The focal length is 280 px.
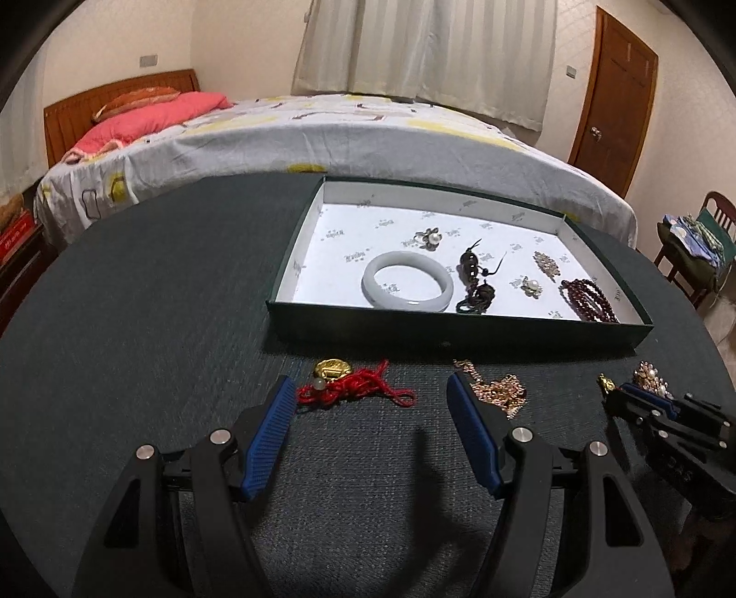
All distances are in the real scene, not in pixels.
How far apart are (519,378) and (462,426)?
95 millimetres

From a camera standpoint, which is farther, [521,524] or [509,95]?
[509,95]

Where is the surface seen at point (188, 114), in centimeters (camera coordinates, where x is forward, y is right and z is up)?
(84.2, -83.3, 88.3)

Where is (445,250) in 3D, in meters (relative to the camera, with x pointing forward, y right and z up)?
(0.261, 0.071, 0.056)

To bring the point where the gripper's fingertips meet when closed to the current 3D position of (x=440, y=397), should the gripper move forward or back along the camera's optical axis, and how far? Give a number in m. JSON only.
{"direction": "forward", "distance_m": 0.023}

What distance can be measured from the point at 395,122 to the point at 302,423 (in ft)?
1.960

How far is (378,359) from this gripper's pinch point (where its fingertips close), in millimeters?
39

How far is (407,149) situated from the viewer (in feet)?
1.516

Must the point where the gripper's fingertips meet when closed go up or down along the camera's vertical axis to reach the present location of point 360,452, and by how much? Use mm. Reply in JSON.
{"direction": "down", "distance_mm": 37}

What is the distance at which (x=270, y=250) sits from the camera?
248 millimetres

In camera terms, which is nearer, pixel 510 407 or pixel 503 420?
pixel 503 420

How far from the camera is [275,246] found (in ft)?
0.834

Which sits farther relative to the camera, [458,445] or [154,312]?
[154,312]

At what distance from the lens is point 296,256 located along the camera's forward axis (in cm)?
20.8

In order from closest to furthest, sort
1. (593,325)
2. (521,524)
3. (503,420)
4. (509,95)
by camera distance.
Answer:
(521,524) → (503,420) → (593,325) → (509,95)

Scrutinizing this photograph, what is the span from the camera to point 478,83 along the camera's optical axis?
1255mm

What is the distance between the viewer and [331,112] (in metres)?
0.651

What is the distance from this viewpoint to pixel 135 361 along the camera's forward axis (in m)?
0.144

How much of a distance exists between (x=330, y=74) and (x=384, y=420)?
6.425ft

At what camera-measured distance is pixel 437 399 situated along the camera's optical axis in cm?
15.3

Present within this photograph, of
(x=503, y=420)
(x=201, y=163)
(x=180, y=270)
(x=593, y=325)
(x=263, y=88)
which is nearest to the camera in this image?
(x=503, y=420)

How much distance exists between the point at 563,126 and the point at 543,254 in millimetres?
2111

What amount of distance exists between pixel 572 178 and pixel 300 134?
57.9cm

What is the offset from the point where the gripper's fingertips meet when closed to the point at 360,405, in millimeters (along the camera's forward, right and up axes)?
(16, -6, -18)

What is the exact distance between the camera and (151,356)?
150mm

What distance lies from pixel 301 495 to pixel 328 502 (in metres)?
0.013

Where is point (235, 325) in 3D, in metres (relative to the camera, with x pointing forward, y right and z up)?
(0.178, -0.094, -0.012)
